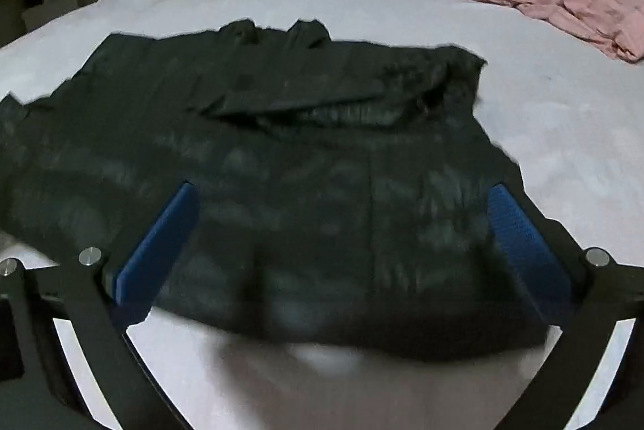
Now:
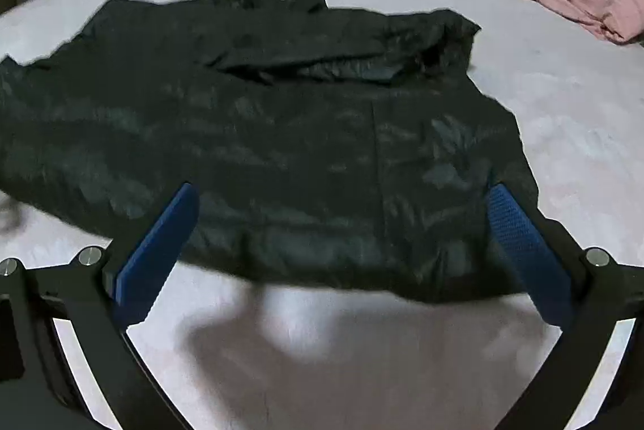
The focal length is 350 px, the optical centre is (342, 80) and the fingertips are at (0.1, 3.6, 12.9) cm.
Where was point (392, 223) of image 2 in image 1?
[384, 291]
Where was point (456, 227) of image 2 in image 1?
[451, 290]
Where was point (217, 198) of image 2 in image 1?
[207, 260]
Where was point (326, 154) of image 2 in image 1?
[319, 214]
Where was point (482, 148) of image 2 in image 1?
[483, 204]
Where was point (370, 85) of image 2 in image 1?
[370, 131]
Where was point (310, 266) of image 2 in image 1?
[300, 335]
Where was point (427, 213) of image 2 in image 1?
[422, 274]
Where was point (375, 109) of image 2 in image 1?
[373, 160]
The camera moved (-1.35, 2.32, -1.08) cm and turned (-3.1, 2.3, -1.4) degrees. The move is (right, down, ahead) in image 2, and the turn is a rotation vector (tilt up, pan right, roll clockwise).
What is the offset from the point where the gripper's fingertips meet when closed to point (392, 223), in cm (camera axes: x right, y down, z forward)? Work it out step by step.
In image 1: (384, 291)
Lens distortion: too large to triangulate
Depth by eye ≈ 17.1 cm
Right of the camera ≈ 2.6 cm
Down from the camera ≈ 7.4 cm
From the fingertips = (right, down, depth) - fingertips = (2.6, 7.4, 17.1) - (0.1, 3.6, 12.9) = (2.5, 3.8, 4.2) cm
Between the fingers? no
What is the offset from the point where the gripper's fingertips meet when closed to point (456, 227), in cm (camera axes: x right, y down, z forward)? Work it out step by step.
In image 1: (451, 290)
Lens distortion: too large to triangulate
Depth by eye ≈ 16.7 cm
Right of the camera ≈ 6.1 cm
Down from the camera ≈ 7.8 cm
From the fingertips = (right, down, depth) - fingertips = (6.1, 7.8, 16.7) - (0.1, 3.6, 12.9) = (6.0, 4.2, 3.8) cm
Between the fingers? no
